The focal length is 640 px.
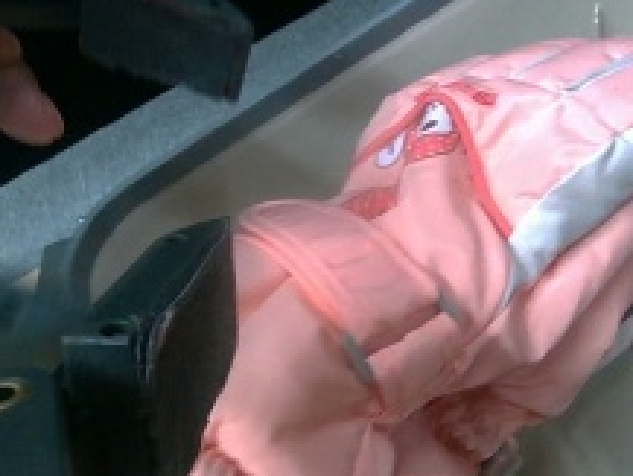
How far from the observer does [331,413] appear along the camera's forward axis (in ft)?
0.438

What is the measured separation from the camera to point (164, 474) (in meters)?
0.071

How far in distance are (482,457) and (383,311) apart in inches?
2.66

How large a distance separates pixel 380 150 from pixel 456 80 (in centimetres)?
3.0

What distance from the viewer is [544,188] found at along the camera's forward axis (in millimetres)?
148

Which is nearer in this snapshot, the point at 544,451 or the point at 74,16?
the point at 74,16

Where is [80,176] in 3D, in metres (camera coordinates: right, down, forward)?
(-0.526, -0.138, 1.474)

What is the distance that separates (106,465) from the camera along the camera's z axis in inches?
2.75

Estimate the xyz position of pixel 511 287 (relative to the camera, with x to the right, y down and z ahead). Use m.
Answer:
(0.046, 0.012, 0.144)

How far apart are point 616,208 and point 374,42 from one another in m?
0.133

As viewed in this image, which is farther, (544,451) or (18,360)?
(544,451)

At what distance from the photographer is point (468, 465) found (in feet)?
0.540

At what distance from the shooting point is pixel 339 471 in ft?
0.436

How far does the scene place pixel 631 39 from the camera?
0.593 ft

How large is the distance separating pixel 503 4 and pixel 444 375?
7.27 inches

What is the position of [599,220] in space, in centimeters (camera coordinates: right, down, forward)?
(7.1, -0.4, 15.2)

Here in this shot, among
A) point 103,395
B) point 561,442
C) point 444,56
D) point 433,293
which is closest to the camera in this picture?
point 103,395

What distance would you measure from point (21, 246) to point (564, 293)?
4.789 feet

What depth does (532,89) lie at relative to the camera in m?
0.165

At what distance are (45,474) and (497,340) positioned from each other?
10.9cm

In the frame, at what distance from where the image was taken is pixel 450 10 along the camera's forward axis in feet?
0.835

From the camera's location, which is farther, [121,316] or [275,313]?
[275,313]

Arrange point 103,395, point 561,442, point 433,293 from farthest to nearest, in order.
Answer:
point 561,442 > point 433,293 > point 103,395
